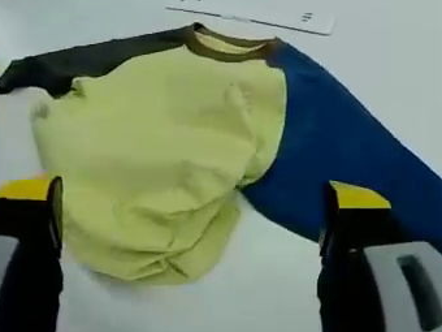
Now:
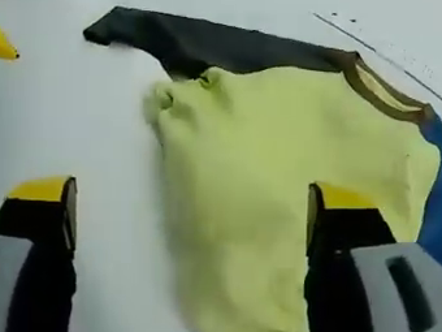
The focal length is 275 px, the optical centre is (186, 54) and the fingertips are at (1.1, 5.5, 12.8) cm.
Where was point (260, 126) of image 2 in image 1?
[115, 109]
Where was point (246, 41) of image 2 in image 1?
[104, 50]
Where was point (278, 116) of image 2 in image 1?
[129, 96]
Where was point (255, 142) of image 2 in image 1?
[111, 121]
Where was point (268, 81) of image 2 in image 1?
[121, 73]
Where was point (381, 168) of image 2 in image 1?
[220, 104]
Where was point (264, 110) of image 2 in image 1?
[119, 96]
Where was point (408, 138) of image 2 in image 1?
[250, 72]
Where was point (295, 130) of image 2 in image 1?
[143, 102]
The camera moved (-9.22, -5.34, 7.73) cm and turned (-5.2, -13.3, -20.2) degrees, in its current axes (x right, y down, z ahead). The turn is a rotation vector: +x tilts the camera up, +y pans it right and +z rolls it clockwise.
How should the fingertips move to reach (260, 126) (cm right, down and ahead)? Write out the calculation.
Same point in image 1: (115, 109)
Lens distortion: too large to triangulate
Estimated depth ≈ 24.8 cm
Right of the camera ≈ 7.0 cm
Down from the camera ≈ 6.9 cm
From the fingertips = (right, down, depth) - fingertips = (7.0, 6.9, 24.8) - (1.1, 5.5, 12.8) = (5.9, 1.4, 12.0) cm
Between the fingers? no
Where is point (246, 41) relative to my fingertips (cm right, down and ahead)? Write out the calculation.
Same point in image 1: (104, 50)
Lens distortion: small
With the camera's turn undone = (104, 50) rotated by (5.2, 13.3, 20.2) degrees = (179, 10)
Disparity in x = 179 - 246 = -67 px
Pixels from centre = 179 - 186 = -7 px
Depth = (focal length · move right - pixels from centre · move ahead) / disparity = (275 · (-9.22) - (-7) · 7.73) / (-67) = (-2535.5 - (-54.11)) / (-67) = -2481.39 / (-67) = 37.0 cm
Right of the camera = (x - centre x) · depth / focal length = (246 - 186) · 37.0 / 275 = 8.1 cm
Down from the camera = (y - centre y) · depth / focal length = (41 - 54) · 37.0 / 275 = -1.7 cm
From the fingertips = (right, down, depth) - fingertips = (8.1, -1.7, 37.0) - (1.1, 5.5, 12.8) = (7.0, -7.2, 24.2) cm
Between the fingers? no
